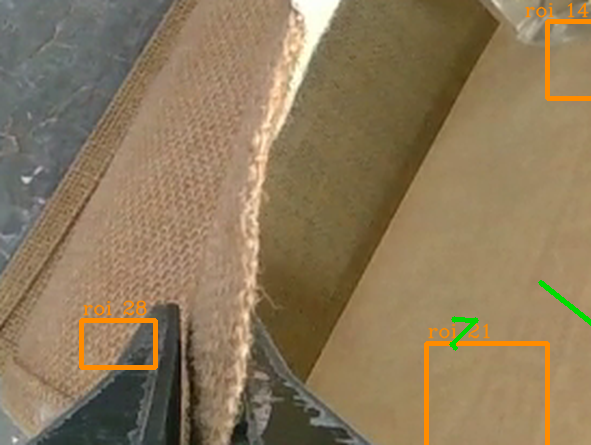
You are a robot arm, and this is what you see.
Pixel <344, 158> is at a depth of thirty-seven centimetres.
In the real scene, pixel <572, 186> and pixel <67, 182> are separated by eighteen centimetres, point to point.
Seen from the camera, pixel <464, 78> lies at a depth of thirty-nine centimetres.
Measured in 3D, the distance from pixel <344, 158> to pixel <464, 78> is seven centimetres.
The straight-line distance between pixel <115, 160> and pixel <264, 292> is nine centimetres.
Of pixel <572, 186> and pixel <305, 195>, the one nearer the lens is pixel <572, 186>.
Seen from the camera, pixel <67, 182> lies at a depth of thirty-two centimetres.
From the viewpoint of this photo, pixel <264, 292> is thirty-six centimetres away.
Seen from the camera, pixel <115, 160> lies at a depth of thirty-two centimetres.
